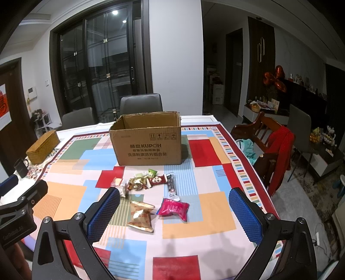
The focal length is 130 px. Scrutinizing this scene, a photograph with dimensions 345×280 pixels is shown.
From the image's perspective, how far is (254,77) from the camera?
1.904 metres

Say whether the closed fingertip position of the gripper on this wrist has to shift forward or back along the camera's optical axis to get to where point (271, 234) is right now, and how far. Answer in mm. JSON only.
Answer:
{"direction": "back", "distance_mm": 83}

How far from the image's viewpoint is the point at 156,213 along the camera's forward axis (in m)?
0.298

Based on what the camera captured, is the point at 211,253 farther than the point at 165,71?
No

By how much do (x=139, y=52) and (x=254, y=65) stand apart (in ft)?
6.575

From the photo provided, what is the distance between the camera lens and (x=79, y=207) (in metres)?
0.303

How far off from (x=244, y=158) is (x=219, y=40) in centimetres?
385.5

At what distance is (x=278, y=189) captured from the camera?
1.081 meters

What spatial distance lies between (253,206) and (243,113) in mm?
2720

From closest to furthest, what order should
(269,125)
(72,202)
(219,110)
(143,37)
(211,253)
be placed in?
(211,253), (72,202), (269,125), (143,37), (219,110)

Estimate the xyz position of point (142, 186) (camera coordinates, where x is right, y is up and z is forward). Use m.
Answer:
(-0.096, -0.115, 0.381)

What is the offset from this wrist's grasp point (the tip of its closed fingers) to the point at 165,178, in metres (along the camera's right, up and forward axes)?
(-0.029, -0.055, 0.272)

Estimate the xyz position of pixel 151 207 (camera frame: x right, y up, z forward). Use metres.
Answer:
(-0.054, -0.141, 0.292)

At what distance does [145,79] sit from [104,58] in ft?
2.102

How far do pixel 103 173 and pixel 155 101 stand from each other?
2.578ft

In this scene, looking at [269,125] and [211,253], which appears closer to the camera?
[211,253]

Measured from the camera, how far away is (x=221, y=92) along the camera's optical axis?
325.0cm

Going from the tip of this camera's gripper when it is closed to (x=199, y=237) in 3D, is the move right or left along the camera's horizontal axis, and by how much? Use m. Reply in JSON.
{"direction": "right", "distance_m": 0.056}

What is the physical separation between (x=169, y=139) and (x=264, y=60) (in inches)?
104.18

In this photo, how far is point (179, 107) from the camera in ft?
5.108

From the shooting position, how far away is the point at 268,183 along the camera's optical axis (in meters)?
0.635

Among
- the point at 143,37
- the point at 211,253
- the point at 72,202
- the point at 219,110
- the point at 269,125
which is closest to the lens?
the point at 211,253

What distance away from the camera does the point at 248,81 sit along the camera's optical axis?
1997 millimetres

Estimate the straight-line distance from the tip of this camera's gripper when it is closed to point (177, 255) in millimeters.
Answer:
214

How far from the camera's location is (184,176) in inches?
16.60

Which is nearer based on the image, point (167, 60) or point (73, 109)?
point (167, 60)

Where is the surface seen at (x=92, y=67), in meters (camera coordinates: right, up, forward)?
(-1.070, 1.059, 1.253)
